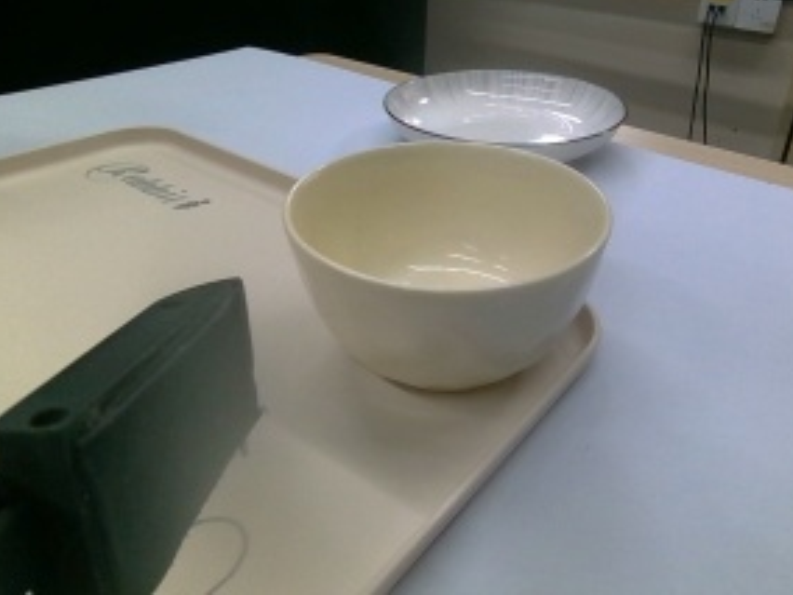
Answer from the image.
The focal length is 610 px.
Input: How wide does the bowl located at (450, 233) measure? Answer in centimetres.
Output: About 10.0cm
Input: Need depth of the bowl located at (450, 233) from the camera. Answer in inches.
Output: About 11.5in
